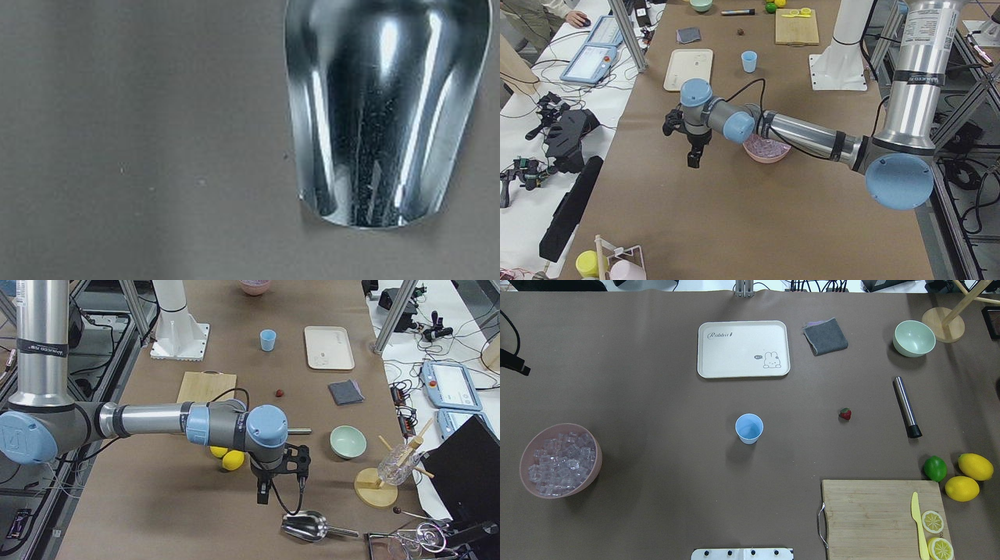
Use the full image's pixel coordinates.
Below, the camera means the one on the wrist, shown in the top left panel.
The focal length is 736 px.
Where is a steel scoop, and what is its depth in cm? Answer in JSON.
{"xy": [389, 75], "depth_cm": 34.9}
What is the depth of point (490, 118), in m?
0.376
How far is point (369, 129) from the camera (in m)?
0.354
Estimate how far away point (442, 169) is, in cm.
35.1
